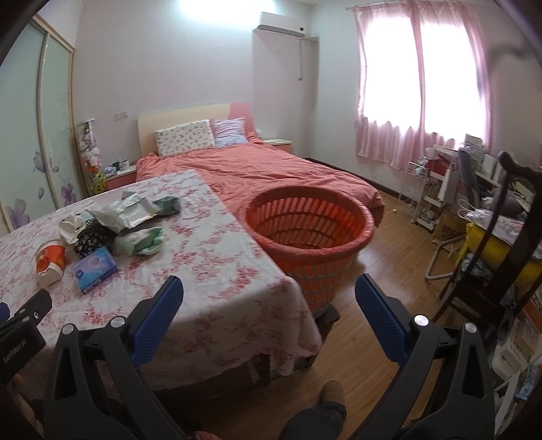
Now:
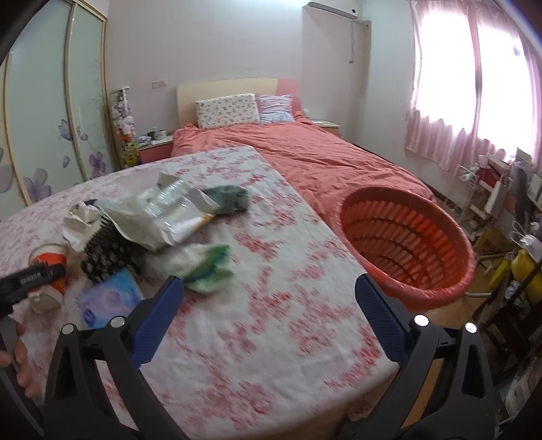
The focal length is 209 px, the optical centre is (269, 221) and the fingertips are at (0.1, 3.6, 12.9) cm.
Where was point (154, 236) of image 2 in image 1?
[119, 223]
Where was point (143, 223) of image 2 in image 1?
[113, 216]
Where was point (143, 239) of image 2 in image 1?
[113, 224]
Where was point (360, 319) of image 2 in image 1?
[239, 263]
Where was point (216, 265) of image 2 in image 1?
[154, 238]
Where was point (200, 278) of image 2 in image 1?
[146, 247]
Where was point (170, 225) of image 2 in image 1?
[128, 217]
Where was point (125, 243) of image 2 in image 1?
[103, 232]
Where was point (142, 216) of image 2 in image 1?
[112, 212]
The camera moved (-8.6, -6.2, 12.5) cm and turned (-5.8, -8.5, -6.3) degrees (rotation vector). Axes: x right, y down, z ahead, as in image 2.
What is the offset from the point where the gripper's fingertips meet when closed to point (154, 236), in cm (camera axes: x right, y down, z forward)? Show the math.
Same point in image 1: (119, 223)
Lens distortion: too large to triangulate
Depth ≈ 16.7 cm
Right of the camera ≈ -10.4 cm
Down from the camera ≈ 1.4 cm
From the fingertips = (right, down, depth) - fingertips = (-10.4, 1.4, 16.7) - (0.1, 3.6, 12.9) = (-10.5, -2.2, 3.8) cm
Between the fingers? no
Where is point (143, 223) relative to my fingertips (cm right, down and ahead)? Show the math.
Same point in image 1: (113, 216)
Lens distortion: too large to triangulate
Depth ≈ 16.7 cm
Right of the camera ≈ -11.7 cm
Down from the camera ≈ 0.2 cm
From the fingertips = (right, down, depth) - fingertips = (-11.7, 0.2, 16.7) - (0.1, 3.6, 12.9) = (-11.8, -3.4, 3.8) cm
Between the fingers? no
